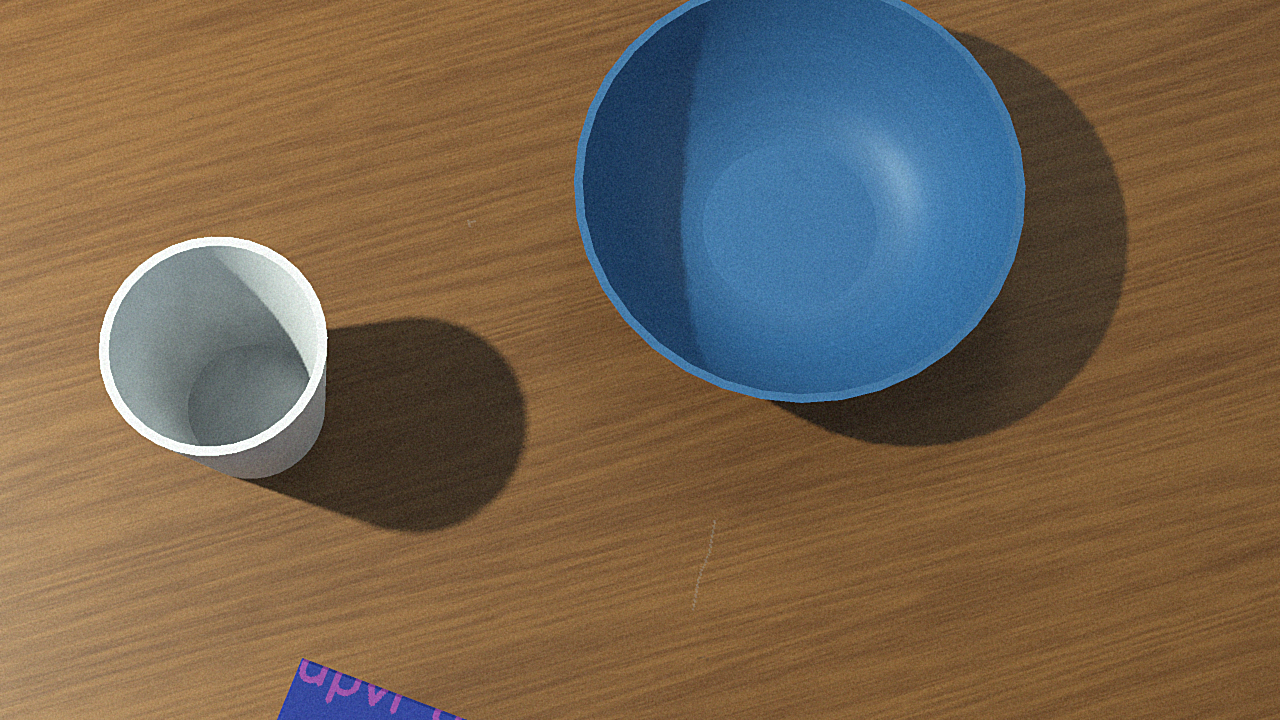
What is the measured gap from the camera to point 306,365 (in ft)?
2.69

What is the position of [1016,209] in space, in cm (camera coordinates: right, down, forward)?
(13.0, -5.2, 79.8)

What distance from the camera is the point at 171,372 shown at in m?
0.81

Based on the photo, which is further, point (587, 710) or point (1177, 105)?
point (1177, 105)

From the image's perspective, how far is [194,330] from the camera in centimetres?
80.4

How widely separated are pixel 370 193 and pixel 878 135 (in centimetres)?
18.8

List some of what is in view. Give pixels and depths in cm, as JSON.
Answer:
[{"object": "cup", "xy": [219, 356], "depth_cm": 83.0}]

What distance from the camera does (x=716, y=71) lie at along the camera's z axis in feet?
2.76

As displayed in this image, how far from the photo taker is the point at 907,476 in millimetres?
825

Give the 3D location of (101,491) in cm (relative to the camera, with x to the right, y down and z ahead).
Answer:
(-19.1, 4.7, 82.1)

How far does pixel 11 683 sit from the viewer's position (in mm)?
803

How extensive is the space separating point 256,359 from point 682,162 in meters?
0.17

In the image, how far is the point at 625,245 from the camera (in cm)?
82.2

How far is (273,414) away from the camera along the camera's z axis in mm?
824

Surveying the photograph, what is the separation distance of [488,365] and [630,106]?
10.6cm

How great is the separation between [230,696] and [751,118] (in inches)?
11.03

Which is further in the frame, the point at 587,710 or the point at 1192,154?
the point at 1192,154
